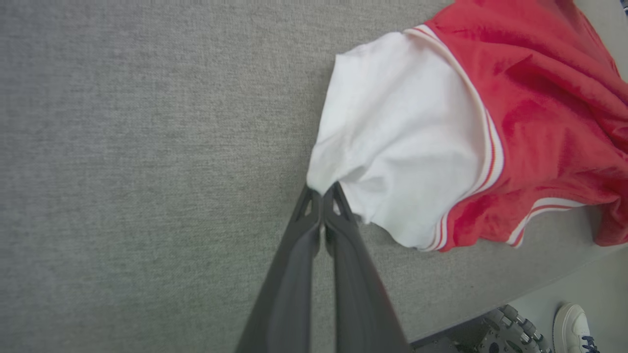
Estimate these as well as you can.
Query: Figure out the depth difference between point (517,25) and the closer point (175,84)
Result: 60mm
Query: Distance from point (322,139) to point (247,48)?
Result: 64mm
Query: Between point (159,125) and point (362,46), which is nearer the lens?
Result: point (159,125)
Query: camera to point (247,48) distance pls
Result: 125mm
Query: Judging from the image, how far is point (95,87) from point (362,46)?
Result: 132mm
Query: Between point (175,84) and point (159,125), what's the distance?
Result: 22mm
